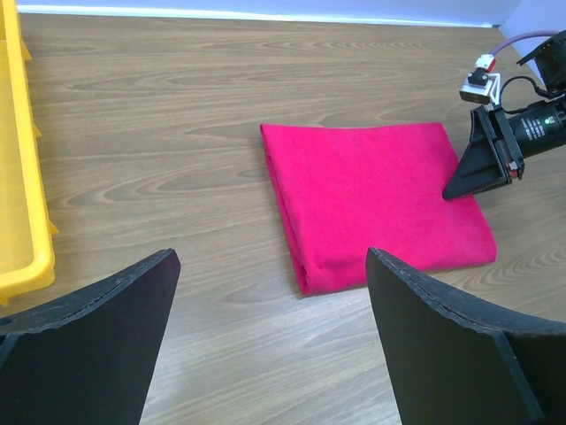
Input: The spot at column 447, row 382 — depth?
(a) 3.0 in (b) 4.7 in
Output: a
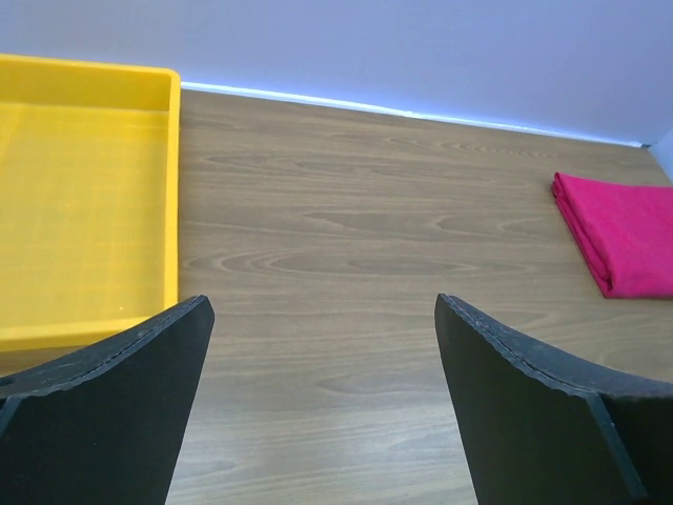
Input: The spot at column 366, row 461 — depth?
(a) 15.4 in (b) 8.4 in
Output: a
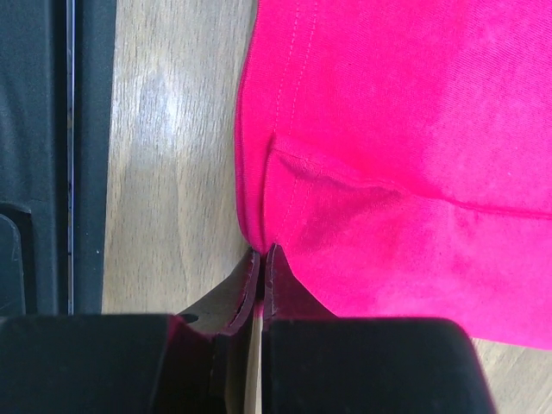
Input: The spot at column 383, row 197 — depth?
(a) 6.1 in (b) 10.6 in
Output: a
